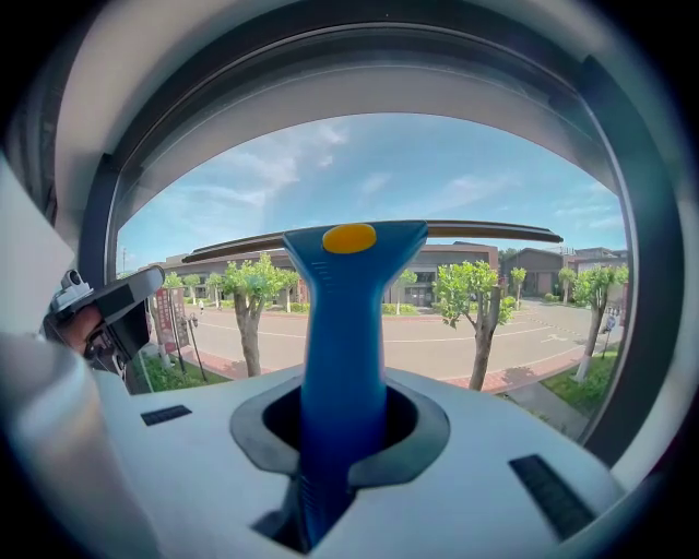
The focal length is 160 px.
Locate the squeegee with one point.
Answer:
(347,328)

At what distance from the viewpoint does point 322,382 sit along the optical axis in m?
0.070

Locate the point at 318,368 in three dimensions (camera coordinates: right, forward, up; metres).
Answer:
(-0.012, 0.072, -0.040)

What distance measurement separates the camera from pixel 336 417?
6.3cm

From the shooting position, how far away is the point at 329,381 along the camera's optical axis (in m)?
0.069

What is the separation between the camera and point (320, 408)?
0.214 feet

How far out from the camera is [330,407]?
65 mm

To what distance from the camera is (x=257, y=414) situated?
5.3cm

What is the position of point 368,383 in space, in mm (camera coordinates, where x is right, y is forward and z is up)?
(11, 69, -47)

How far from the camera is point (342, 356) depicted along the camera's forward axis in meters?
0.071

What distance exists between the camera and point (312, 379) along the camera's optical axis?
71 mm
